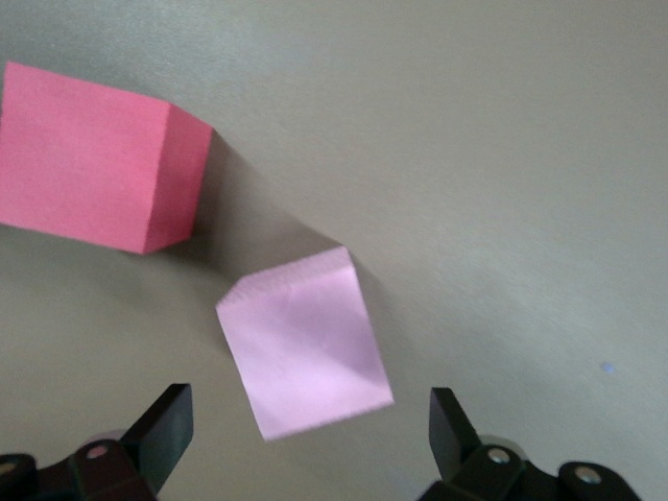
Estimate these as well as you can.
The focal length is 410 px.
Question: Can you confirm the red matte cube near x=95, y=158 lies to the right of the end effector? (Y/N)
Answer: N

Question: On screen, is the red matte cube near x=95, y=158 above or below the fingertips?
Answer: above

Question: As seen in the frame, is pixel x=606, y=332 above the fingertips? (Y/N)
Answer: Y

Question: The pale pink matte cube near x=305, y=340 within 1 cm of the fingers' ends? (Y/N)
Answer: N

